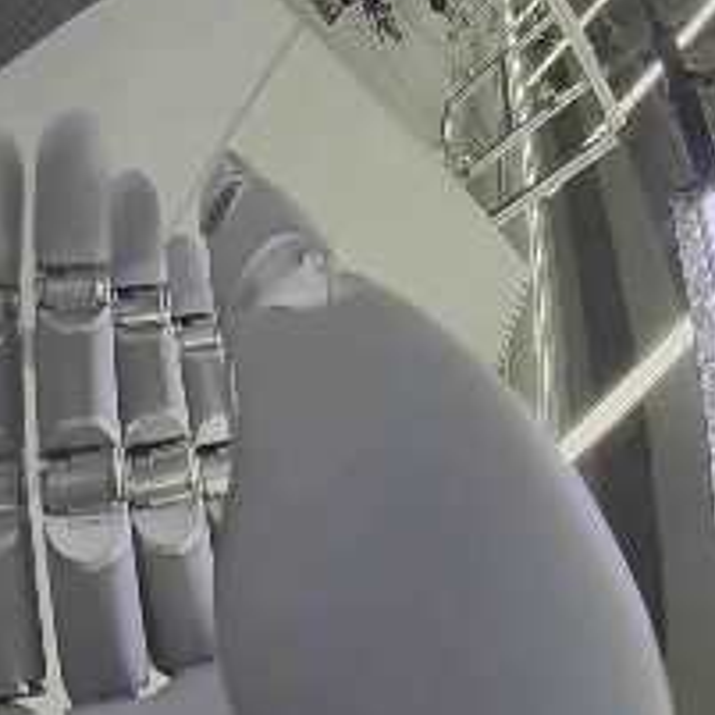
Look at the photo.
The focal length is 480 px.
**Question:** Which is closest to the camera between the spot at pixel 602,457 and the spot at pixel 350,250?
**Answer:** The spot at pixel 350,250

**Question:** Is the spot at pixel 634,286 or is the spot at pixel 44,26 the farther one from the camera?
**Answer:** The spot at pixel 634,286

**Question:** how far away is the spot at pixel 407,236 from the camera in this shot
Measure in cm.
**Answer:** 145cm

